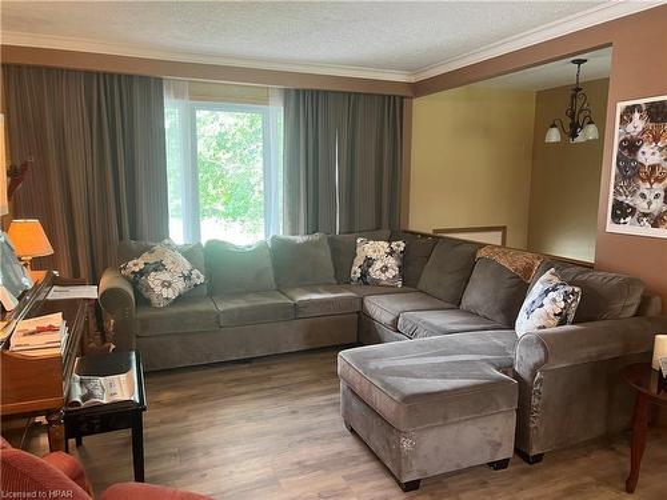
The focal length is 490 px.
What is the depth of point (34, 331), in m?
1.88
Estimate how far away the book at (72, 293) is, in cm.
290.4
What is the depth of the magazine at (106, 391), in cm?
216.4
